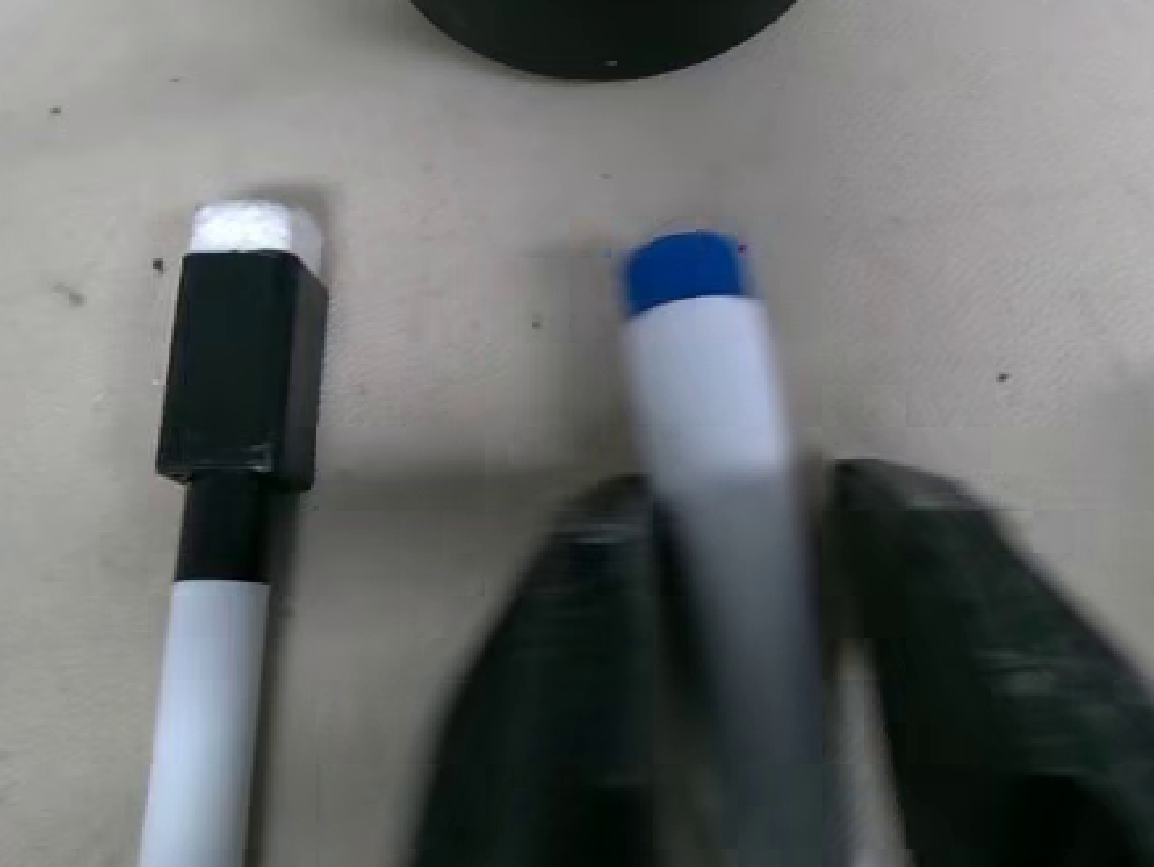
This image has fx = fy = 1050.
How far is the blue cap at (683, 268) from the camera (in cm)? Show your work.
Real span ≈ 1.3 cm
Edge pixels: (625, 280), (741, 258)
Apparent span = sqrt((741 - 625)^2 + (280 - 258)^2) = 118 px
Depth = focal length * real span / apparent span = 1050 * 1.3 / 118 = 11.6 cm
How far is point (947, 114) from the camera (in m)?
0.126
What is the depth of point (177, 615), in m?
0.103
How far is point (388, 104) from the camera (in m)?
0.128
